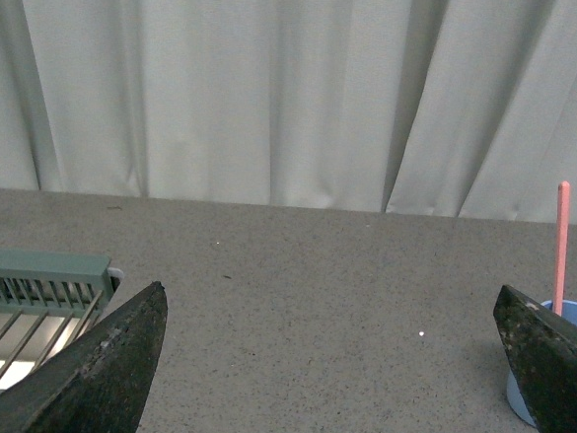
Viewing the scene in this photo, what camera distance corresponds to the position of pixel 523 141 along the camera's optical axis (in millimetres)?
570

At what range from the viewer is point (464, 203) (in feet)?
2.117

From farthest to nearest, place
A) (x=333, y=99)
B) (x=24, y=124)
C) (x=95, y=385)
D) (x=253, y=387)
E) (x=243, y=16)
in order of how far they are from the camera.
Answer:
(x=24, y=124) → (x=333, y=99) → (x=243, y=16) → (x=253, y=387) → (x=95, y=385)

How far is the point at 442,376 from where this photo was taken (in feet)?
1.312

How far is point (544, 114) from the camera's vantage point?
54.7cm

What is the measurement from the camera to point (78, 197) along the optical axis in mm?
651

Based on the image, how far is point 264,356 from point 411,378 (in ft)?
0.500

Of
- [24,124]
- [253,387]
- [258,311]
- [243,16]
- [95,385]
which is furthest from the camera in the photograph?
[24,124]

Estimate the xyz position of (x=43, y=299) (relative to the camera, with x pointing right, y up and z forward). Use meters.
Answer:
(-0.316, -0.107, 0.505)

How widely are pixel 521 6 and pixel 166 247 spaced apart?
563mm

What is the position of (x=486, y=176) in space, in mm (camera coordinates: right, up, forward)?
(308, 63, 607)

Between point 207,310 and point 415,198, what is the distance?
0.378m

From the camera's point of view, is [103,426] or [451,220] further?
[451,220]

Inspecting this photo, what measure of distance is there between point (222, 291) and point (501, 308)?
418 millimetres

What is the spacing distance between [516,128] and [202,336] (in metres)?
0.509

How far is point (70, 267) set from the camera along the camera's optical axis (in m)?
0.487

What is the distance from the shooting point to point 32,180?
0.658 metres

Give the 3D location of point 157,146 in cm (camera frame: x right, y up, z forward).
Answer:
(-20.5, 10.9, 61.8)

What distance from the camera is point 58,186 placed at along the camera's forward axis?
668 mm

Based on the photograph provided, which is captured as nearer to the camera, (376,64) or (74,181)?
(376,64)

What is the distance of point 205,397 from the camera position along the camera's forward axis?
366 mm

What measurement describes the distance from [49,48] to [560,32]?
66.5cm

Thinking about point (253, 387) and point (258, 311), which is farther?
point (258, 311)
